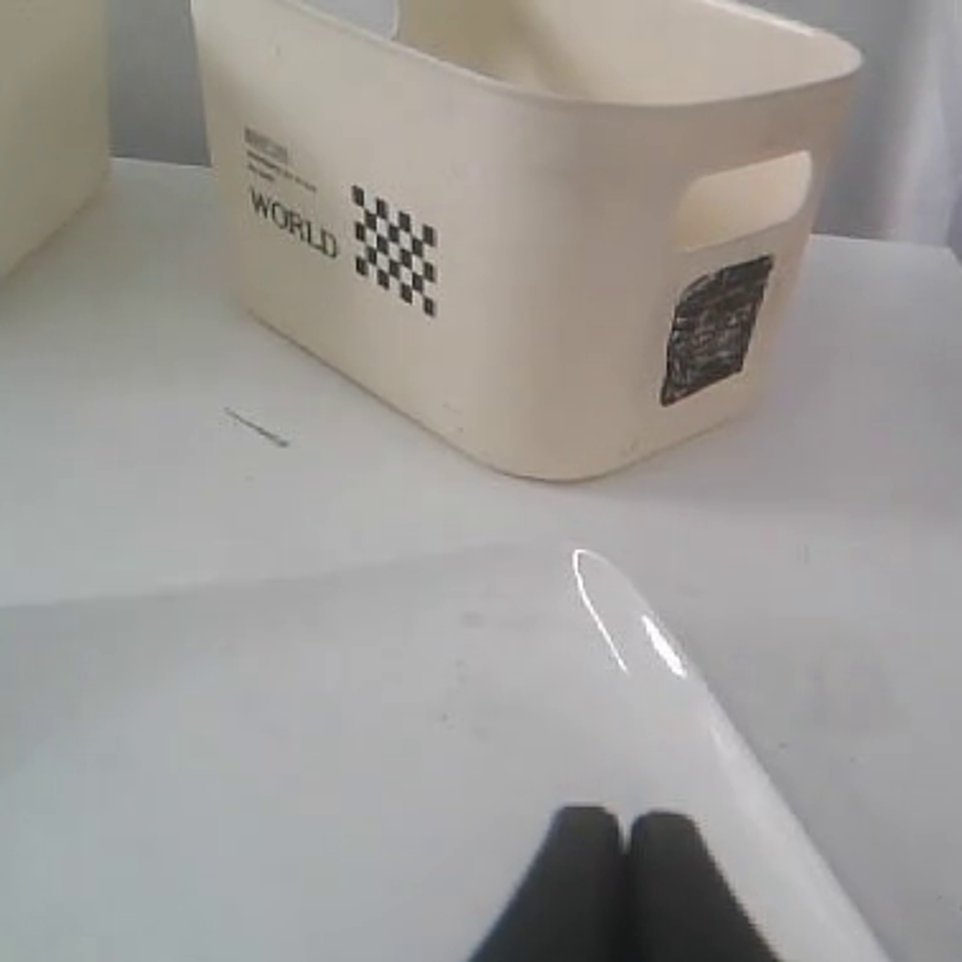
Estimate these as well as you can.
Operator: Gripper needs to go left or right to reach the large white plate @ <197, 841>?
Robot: The large white plate @ <197, 841>? left.
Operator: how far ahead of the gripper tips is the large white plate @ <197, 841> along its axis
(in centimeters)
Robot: About 17.3 centimetres, forward only.
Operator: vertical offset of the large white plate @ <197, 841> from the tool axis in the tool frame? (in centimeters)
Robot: Move the gripper 10.6 centimetres down.
